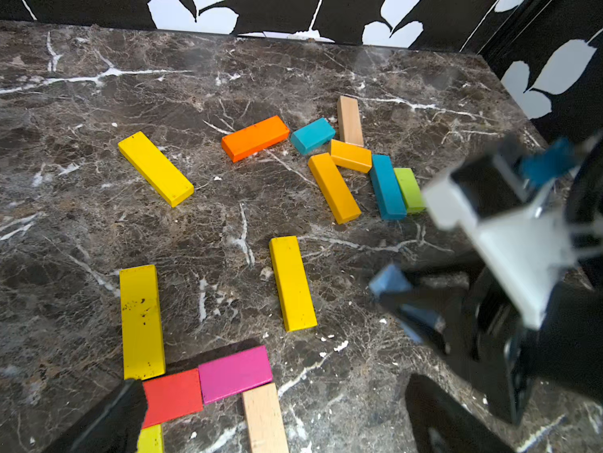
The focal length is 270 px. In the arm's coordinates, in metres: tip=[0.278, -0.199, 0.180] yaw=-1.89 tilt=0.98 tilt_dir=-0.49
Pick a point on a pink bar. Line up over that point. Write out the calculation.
Pink bar: pixel (234, 372)
Where the gripper would land: (229, 388)
Error right in the image ≈ 0.004 m
Error up in the image ≈ 0.012 m
Image right, in the arm's axes = (cos(yaw), sin(yaw)) = (cos(-1.89), sin(-1.89)) = (-0.314, -0.949)
Image up, in the arm's axes = (-sin(yaw), cos(yaw)) = (0.949, -0.314)
Move = error right · image right + error up · image up = 0.004 · (-0.314, -0.949) + 0.012 · (0.949, -0.314) = (0.010, -0.008) m
Target = tip + move = (0.278, -0.199) + (0.010, -0.008) = (0.288, -0.207) m
Distance to move = √(0.010² + (-0.008)²) = 0.013 m
Lined up before moving (within 0.02 m)? 0.013 < 0.02, so yes
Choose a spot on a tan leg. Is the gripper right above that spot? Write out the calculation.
Tan leg: pixel (266, 431)
Where the gripper would land: (229, 388)
Error right in the image ≈ 0.032 m
Error up in the image ≈ -0.029 m
Image right, in the arm's axes = (cos(yaw), sin(yaw)) = (cos(-1.89), sin(-1.89)) = (-0.314, -0.949)
Image up, in the arm's axes = (-sin(yaw), cos(yaw)) = (0.949, -0.314)
Move = error right · image right + error up · image up = 0.032 · (-0.314, -0.949) + (-0.029) · (0.949, -0.314) = (-0.038, -0.021) m
Target = tip + move = (0.278, -0.199) + (-0.038, -0.021) = (0.240, -0.220) m
Distance to move = √((-0.038)² + (-0.021)²) = 0.043 m
Lined up (within 0.02 m)? 0.043 ≥ 0.02, so no
